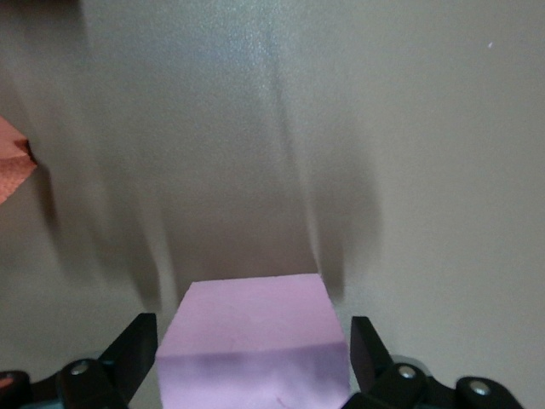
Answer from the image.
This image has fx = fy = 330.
measured fingertip distance to the pink block near (253,336) = 5 centimetres
the orange block near (13,166) z-depth = 13 centimetres
the orange block near (13,166) left/right from fingers = 10 centimetres to the left
